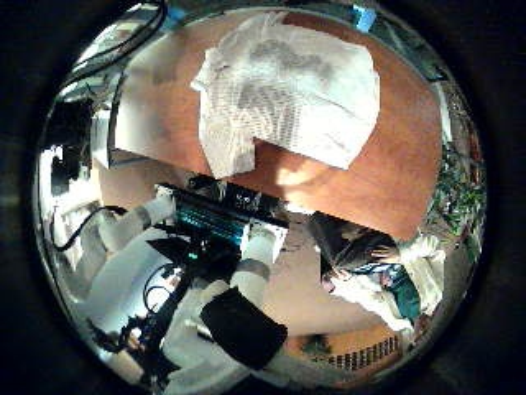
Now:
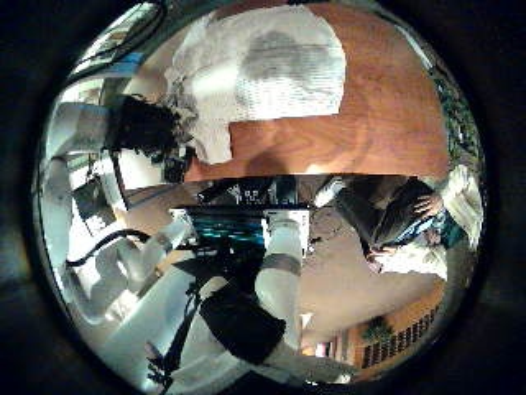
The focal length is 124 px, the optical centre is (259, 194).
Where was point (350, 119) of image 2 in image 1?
[352, 177]
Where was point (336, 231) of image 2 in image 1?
[300, 246]
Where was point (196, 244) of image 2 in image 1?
[171, 225]
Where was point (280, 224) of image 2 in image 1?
[260, 233]
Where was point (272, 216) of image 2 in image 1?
[256, 225]
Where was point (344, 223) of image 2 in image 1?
[310, 241]
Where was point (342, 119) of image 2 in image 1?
[346, 174]
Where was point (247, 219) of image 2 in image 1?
[230, 219]
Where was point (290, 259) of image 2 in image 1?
[264, 267]
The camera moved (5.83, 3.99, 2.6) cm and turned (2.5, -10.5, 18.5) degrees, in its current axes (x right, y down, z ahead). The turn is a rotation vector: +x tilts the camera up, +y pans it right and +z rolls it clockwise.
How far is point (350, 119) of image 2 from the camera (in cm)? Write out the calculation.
Same point in image 1: (352, 177)
Lens distortion: too large to triangulate
Depth by eye ~ 17.9 cm
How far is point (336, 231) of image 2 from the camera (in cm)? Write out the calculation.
Same point in image 1: (300, 246)
Lens distortion: too large to triangulate
Depth by eye ~ 106.4 cm
